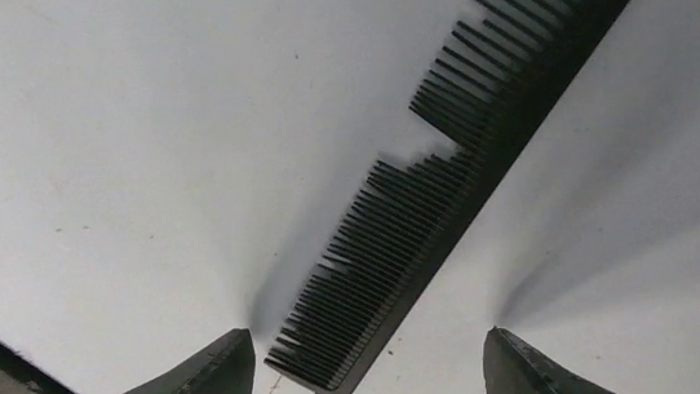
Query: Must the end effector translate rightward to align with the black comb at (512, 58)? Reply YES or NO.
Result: YES
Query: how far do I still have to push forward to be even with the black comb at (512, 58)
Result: 29 mm
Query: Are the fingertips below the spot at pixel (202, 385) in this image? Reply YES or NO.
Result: NO
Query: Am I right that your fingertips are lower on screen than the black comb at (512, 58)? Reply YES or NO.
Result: YES
